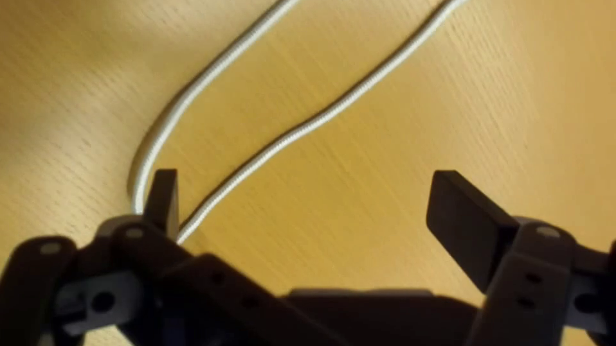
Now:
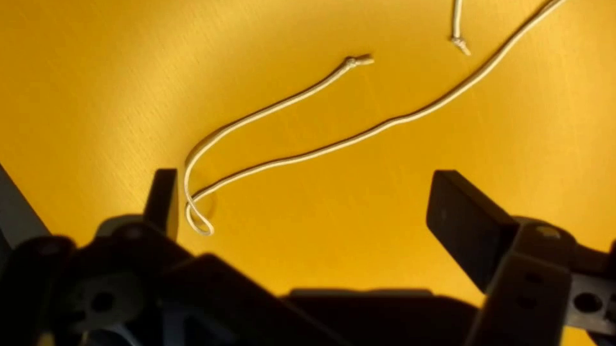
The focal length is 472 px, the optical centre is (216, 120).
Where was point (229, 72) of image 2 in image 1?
out of view
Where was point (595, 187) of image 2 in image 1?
out of view
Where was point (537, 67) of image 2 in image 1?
out of view
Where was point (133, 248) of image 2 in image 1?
on the gripper
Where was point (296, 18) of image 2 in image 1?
out of view
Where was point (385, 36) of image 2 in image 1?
out of view
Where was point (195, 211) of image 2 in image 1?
hidden
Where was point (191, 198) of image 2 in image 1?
hidden
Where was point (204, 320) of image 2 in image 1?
on the gripper
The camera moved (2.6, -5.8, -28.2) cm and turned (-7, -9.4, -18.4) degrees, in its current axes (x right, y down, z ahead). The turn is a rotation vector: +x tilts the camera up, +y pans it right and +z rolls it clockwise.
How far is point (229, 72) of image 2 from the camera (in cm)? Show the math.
Same point in image 1: out of view, so can't triangulate
Estimated depth ≈ 53.3 cm
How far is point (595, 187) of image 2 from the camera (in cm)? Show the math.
Same point in image 1: out of view, so can't triangulate
Estimated depth ≈ 63.7 cm
